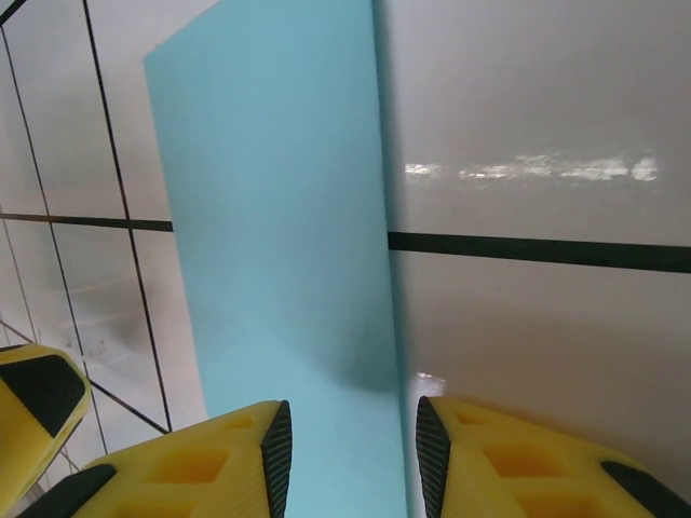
[request] How distant is pixel 168,248 from pixel 443,345? Report lengths in centimetres.
[reply] 11.1 cm
[request] How far into the scene is pixel 367,203, counting from the camera? Report lengths in centimetres.
[reply] 9.5 cm
[request] Which of pixel 268,291 or pixel 91,327 is the shorter distance from the camera?
[reply] pixel 268,291
